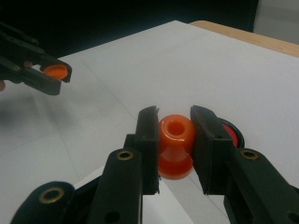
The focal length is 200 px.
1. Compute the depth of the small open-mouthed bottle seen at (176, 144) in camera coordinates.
~8.8 centimetres
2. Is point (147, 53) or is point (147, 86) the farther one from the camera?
point (147, 53)
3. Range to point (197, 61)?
~37.2 centimetres
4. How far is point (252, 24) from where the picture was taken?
~155.0 centimetres
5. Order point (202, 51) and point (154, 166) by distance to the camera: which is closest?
point (154, 166)
